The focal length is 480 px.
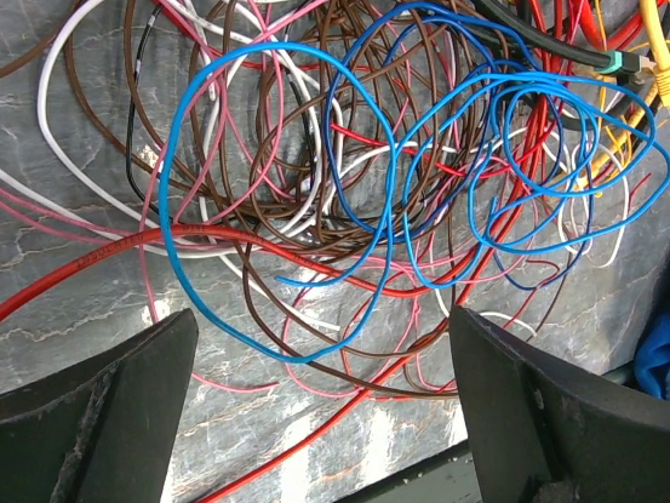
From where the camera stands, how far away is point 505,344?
10.8 cm

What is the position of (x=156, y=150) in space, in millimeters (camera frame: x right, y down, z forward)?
(-56, -31, 148)

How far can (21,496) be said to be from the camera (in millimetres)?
64

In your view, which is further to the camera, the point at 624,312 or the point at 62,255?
the point at 624,312

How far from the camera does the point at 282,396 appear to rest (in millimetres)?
205

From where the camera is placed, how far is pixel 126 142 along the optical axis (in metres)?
0.140

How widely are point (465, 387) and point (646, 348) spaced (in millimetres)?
413

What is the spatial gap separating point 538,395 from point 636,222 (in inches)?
14.29

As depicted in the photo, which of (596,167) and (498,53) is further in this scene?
(596,167)

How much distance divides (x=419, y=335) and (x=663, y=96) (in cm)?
17.3

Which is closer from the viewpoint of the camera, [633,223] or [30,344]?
[30,344]

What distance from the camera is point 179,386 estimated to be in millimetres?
132

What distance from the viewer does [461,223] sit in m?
0.245

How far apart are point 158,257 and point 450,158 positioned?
5.34 inches

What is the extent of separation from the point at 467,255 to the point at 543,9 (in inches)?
5.16

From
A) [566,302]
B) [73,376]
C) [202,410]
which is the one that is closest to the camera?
[73,376]

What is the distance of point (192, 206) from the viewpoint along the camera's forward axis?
0.158m

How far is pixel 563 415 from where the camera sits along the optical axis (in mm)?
77

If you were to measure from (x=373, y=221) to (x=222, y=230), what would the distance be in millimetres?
69

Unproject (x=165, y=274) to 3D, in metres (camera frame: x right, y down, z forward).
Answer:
(-0.058, 0.008, 0.160)

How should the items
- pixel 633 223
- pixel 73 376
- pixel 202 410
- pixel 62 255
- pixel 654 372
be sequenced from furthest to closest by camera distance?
pixel 654 372
pixel 633 223
pixel 202 410
pixel 62 255
pixel 73 376

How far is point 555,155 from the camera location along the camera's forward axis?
0.928 feet

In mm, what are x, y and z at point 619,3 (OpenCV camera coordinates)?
(169, -147, 286)
